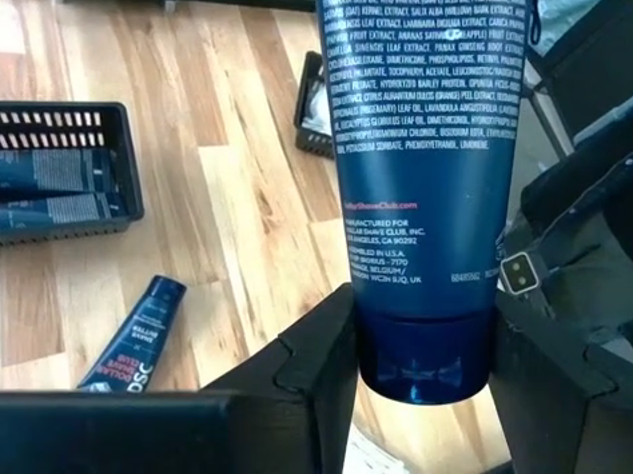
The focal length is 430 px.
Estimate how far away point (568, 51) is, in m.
2.241
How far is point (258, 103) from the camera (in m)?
0.500
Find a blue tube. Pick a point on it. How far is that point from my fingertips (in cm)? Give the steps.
Where the fingertips would meet: pixel (421, 313), depth ≈ 11.0 cm
Blue tube: pixel (52, 171), depth ≈ 36.1 cm
Ahead = object depth − fingertip depth = 36.1 − 11.0 = 25.1 cm
Right of the fingertips ≈ -28.7 cm
Down from the fingertips ≈ -7.5 cm
Straight-line distance = √(ahead² + right² + down²) = √(25.1² + (-28.7)² + (-7.5)²) = 38.9 cm
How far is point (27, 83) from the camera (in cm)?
39.9
